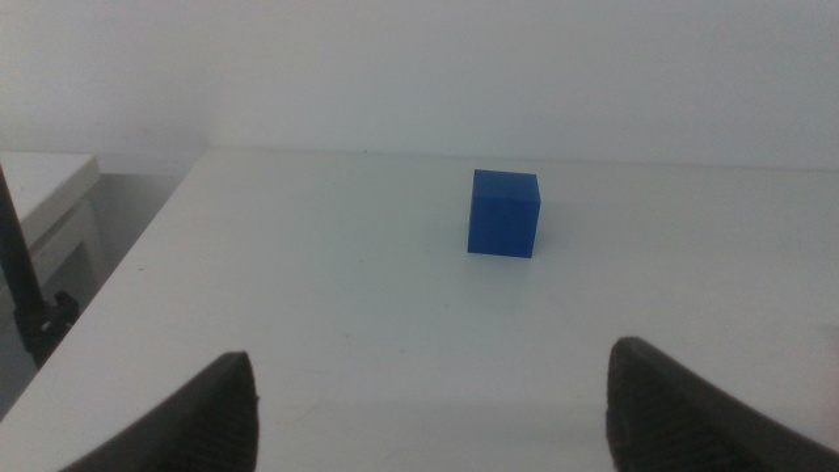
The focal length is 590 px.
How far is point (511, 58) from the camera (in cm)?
58.8
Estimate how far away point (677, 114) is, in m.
0.61
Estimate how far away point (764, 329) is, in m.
0.40
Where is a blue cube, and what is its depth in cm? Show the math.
Position in the image: (505, 190)
Endpoints: (500, 255), (508, 171)
Apparent size = √((508 - 500)² + (255 - 171)²) = 84 px
Real size ≈ 6.7 cm
Distance = focal length · real size / apparent size = 590 · 6.7 / 84 = 47.1 cm
